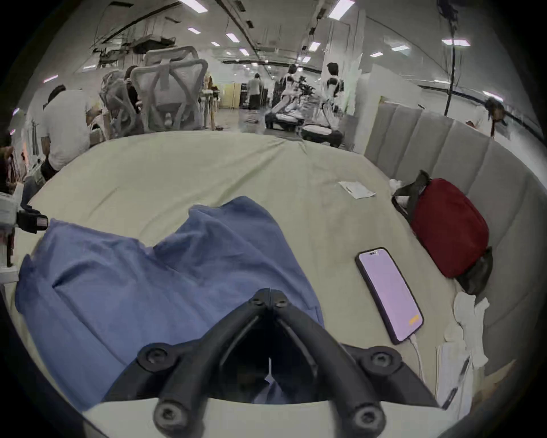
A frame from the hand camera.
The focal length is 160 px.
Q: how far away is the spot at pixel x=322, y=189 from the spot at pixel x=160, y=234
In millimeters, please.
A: I'd say 367 mm.
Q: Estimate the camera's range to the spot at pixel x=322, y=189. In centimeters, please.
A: Maybe 39.7 cm.
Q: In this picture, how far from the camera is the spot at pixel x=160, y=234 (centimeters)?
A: Estimated at 22.2 cm.
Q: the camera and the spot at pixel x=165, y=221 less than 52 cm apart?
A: Yes
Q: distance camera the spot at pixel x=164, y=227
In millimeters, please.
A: I'd estimate 234 mm.
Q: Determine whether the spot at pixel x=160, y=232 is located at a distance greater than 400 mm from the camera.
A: No
